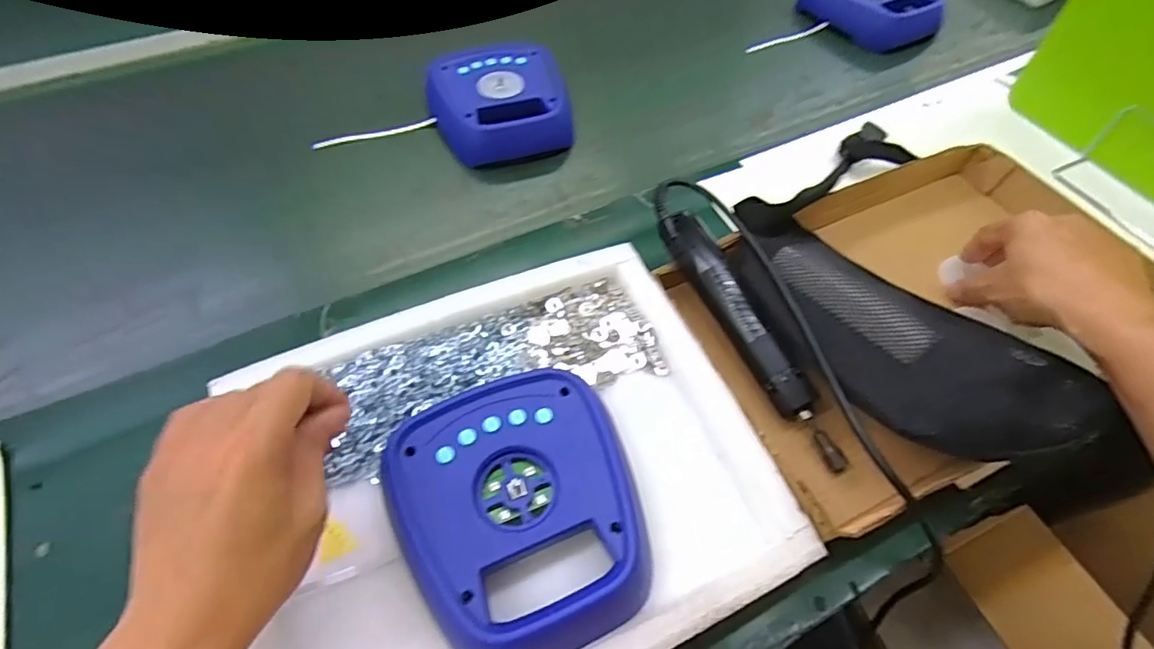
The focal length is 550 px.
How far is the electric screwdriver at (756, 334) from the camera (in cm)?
46.0
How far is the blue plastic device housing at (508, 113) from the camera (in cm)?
65.7
